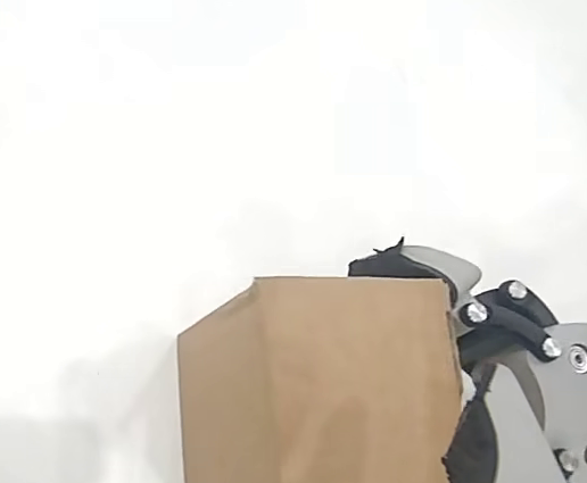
- Depth order question: does point (2, 209) come after the carton at pixel (313, 410) going away from the camera? (Y/N)
= Y.
- Which sits further from the lens, point (477, 103) or point (83, 98)?
= point (477, 103)
- How far does the carton at pixel (313, 410) sit from point (2, 209)? Give it in inches. Just the number.
= 5.9
- Which is at a greater distance from the camera, point (18, 363) or point (132, 141)?
= point (132, 141)
- Which of these is closer to the viewer: point (424, 382) or point (497, 191)?
= point (424, 382)
- Measure how far point (497, 191) and point (132, 141) are from each other. Give it in inches. Just the number.
= 9.5
- Please give distance of point (18, 363) from point (83, 98). Give it in inches. Just the number.
= 4.9
